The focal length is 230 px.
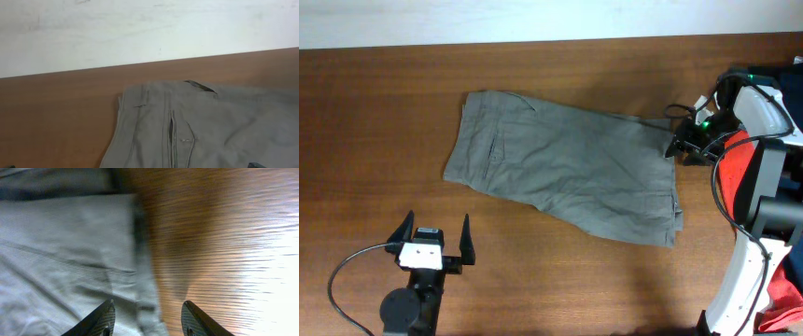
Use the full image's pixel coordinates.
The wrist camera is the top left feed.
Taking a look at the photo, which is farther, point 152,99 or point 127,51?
point 127,51

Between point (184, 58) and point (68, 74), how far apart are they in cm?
31.8

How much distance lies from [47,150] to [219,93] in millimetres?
339

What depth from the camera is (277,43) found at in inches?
26.88

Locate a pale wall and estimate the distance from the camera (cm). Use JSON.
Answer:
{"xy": [118, 9], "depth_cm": 56.5}

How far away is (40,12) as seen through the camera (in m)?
0.54

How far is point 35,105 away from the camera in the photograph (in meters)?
0.46

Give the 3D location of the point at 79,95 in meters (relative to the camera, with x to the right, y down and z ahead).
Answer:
(-0.152, 0.024, 0.494)

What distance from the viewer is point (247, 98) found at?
45.9 centimetres

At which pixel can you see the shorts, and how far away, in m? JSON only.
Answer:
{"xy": [218, 143], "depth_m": 0.351}

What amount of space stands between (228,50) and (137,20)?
0.27 metres

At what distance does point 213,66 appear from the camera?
1.957 feet

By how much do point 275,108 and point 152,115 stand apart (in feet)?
0.72

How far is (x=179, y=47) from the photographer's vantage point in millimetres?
637

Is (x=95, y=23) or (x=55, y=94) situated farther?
(x=95, y=23)

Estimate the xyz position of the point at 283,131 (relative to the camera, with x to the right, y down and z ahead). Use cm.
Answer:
(20.9, 7.6, 37.2)

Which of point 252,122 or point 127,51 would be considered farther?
point 127,51

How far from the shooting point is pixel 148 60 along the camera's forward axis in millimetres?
639

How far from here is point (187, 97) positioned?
0.47 meters
